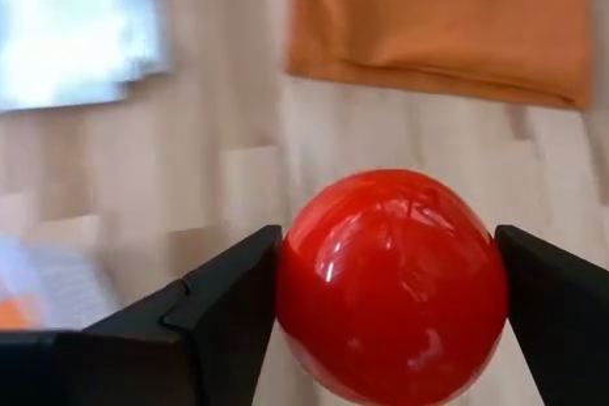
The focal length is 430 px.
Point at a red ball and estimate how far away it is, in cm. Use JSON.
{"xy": [390, 279], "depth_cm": 8.2}
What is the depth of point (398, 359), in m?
0.082
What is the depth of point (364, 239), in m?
0.084
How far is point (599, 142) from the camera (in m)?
0.315
